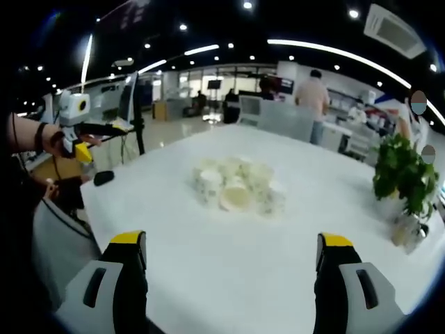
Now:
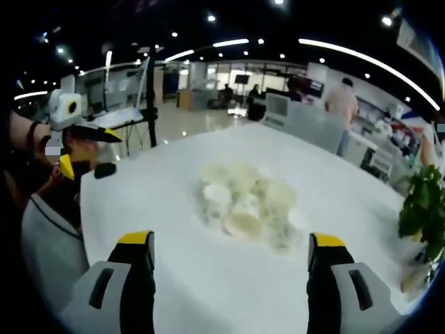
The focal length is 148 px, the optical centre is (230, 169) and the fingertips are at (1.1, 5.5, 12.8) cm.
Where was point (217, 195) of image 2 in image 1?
[212, 175]
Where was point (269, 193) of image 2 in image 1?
[252, 171]
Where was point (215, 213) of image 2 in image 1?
[212, 191]
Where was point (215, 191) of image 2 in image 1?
[209, 173]
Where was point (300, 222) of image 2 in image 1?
[279, 187]
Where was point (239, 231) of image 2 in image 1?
[232, 205]
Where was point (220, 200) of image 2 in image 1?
[214, 179]
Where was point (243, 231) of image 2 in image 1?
[235, 205]
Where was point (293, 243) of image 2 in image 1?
[277, 204]
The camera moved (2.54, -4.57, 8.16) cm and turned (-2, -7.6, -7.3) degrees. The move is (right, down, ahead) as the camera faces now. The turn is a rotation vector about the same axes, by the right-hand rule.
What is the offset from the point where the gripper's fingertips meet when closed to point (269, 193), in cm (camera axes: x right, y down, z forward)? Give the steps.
Match in image 1: (252, 171)
Lens distortion: small
With the camera's turn undone = (252, 171) rotated by (2, 7.6, 7.3) degrees = (272, 170)
Shift in y = 170 - 193 = -23 px
Pixels from centre = 170 - 169 = 1 px
Depth = (focal length * move down - pixels from centre * move ahead) / shift = (148 * (-4.57) - 1 * 8.16) / (-23) = (-676.36 - 8.16) / (-23) = -684.52 / (-23) = 29.8 cm
Right of the camera ~ 8.1 cm
Down from the camera ~ 4.9 cm
From the fingertips = (right, down, depth) - fingertips = (8.1, 4.9, 29.8) - (1.1, 5.5, 12.8) = (7.0, -0.6, 17.0) cm
If I closed now, would that point be between the fingertips? no
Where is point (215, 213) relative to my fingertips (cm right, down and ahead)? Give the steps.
Match in image 1: (212, 191)
Lens distortion: small
With the camera's turn undone = (212, 191) rotated by (2, 7.6, 7.3) degrees = (229, 184)
Shift in y = 184 - 213 = -29 px
Pixels from centre = 184 - 169 = 15 px
Depth = (focal length * move down - pixels from centre * move ahead) / shift = (148 * (-4.57) - 15 * 8.16) / (-29) = (-676.36 - 122.4) / (-29) = -798.76 / (-29) = 27.5 cm
Right of the camera ~ -2.7 cm
Down from the camera ~ 8.4 cm
From the fingertips = (right, down, depth) - fingertips = (-2.7, 8.4, 27.5) - (1.1, 5.5, 12.8) = (-3.8, 2.9, 14.7) cm
If I closed now, would that point be between the fingertips? no
